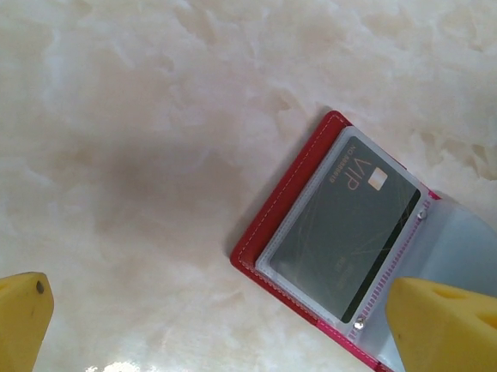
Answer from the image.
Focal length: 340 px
[request] Lateral offset direction of the card holder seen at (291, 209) relative to the TCP: left or right?
[reply] right
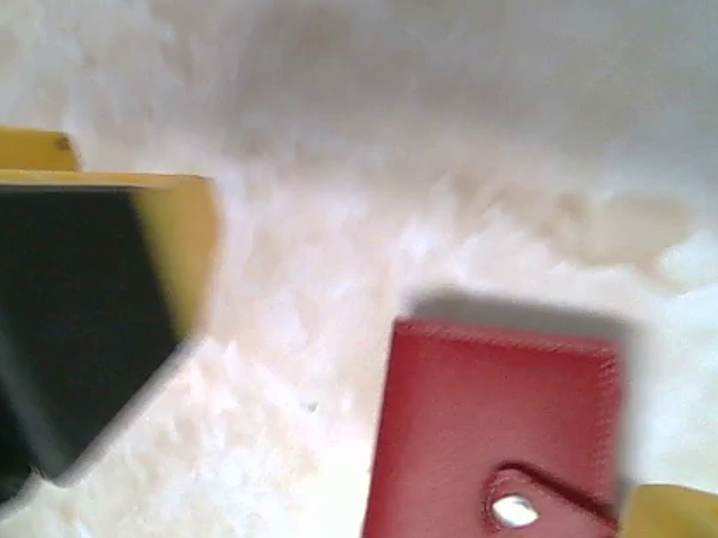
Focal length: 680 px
[request] Lateral offset direction of the red card holder seen at (492, 505) relative to the TCP: left or right?
[reply] right
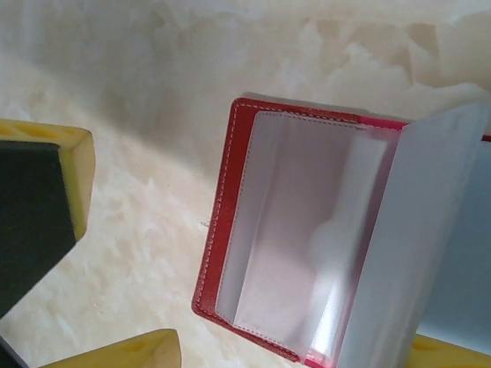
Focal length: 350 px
[request] Lateral offset direction of the card holder seen at (215, 265) relative to the TCP: left or right?
[reply] left
